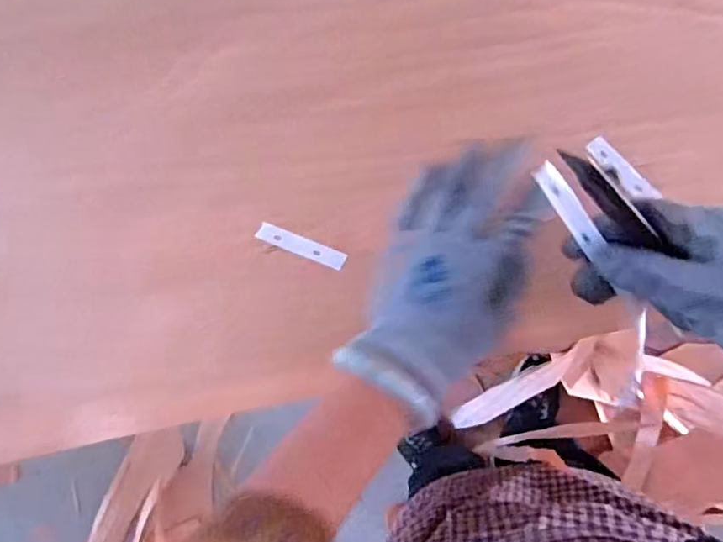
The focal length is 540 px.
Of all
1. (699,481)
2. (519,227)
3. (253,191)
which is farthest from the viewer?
(699,481)

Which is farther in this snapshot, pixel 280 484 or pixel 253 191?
pixel 253 191

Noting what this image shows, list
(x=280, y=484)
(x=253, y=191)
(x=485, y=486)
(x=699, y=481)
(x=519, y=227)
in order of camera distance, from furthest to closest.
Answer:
(x=699, y=481), (x=485, y=486), (x=253, y=191), (x=519, y=227), (x=280, y=484)

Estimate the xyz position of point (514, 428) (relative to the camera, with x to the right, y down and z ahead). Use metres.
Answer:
(0.306, 0.315, 1.080)

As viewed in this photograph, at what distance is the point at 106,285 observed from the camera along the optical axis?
1.430 ft

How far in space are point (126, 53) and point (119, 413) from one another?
29.2 cm

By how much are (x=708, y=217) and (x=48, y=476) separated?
1.417m

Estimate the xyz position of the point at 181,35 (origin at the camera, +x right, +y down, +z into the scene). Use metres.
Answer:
(-0.146, -0.191, 0.442)

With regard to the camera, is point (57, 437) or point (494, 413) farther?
point (494, 413)

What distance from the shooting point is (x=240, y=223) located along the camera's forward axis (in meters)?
0.416

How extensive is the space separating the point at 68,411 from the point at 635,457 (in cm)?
101.5

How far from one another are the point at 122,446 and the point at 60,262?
1.006 m

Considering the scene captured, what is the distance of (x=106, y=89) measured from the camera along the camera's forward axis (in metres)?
0.451

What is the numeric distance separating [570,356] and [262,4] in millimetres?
873

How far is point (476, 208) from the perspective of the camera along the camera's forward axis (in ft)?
1.134

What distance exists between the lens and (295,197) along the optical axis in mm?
417

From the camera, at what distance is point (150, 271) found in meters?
0.430

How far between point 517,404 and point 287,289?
2.663ft

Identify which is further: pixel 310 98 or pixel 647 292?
pixel 310 98

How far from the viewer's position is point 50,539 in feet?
4.176

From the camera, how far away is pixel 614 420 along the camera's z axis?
1076mm

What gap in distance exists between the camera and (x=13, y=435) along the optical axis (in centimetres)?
43.7

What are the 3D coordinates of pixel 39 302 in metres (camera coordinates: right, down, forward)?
(-0.262, 0.025, 0.444)
